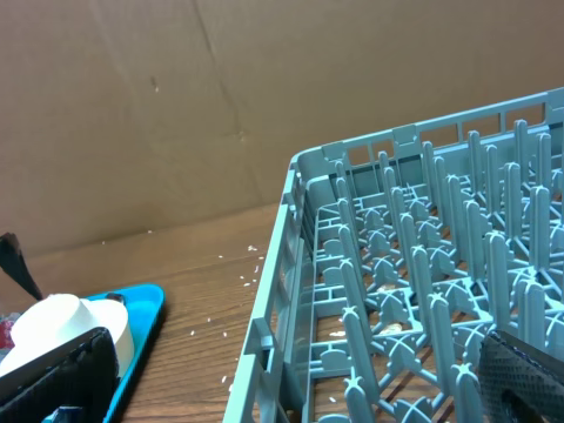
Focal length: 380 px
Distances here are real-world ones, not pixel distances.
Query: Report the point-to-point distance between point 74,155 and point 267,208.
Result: About 33.4cm.
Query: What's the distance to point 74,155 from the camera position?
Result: About 64.7cm.
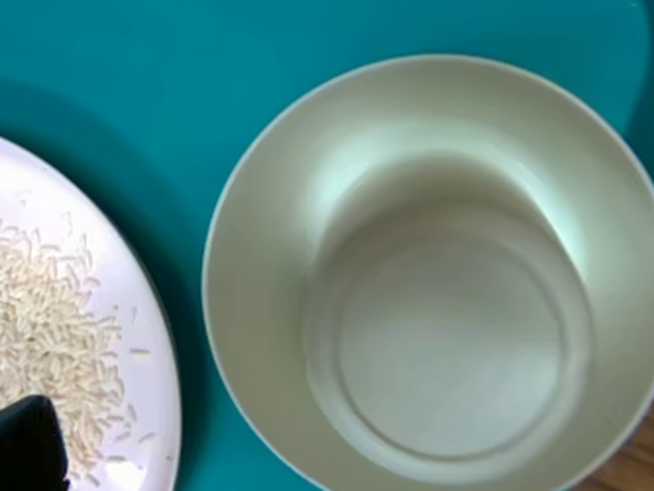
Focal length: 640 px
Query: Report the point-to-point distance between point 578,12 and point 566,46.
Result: About 1.1cm.
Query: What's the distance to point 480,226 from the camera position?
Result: About 11.8cm.
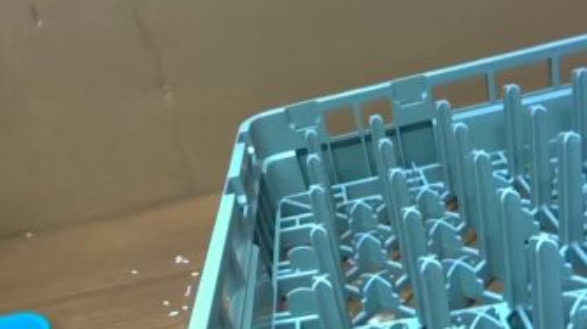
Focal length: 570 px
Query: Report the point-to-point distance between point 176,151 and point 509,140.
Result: About 33.8cm.
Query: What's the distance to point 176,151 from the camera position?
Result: About 62.3cm.
